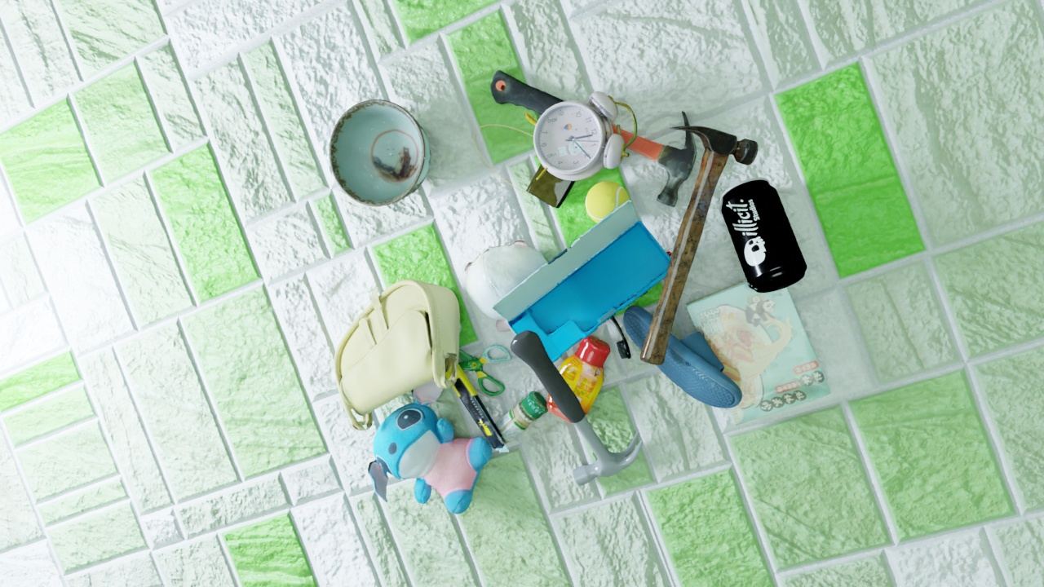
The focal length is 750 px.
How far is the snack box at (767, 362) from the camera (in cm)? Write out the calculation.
Edge pixels: (737, 284), (782, 409)
True size: about 19.4 cm
Apparent size = sqrt((782 - 737)^2 + (409 - 284)^2) = 133 px
Depth = focal length * true size / apparent size = 750 * 19.4 / 133 = 109.4 cm
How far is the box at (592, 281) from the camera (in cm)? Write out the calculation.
Edge pixels: (516, 334), (649, 233)
True size: about 23.5 cm
Apparent size = sqrt((649 - 516)^2 + (334 - 233)^2) = 167 px
Depth = focal length * true size / apparent size = 750 * 23.5 / 167 = 105.5 cm
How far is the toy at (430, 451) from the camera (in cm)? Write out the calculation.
Edge pixels: (373, 439), (475, 485)
True size: about 18.1 cm
Apparent size = sqrt((475 - 373)^2 + (485 - 439)^2) = 112 px
Depth = focal length * true size / apparent size = 750 * 18.1 / 112 = 121.2 cm
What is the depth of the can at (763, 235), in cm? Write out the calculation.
Edge pixels: (742, 183), (783, 288)
True size: about 15.7 cm
Apparent size = sqrt((783 - 742)^2 + (288 - 183)^2) = 113 px
Depth = focal length * true size / apparent size = 750 * 15.7 / 113 = 104.2 cm
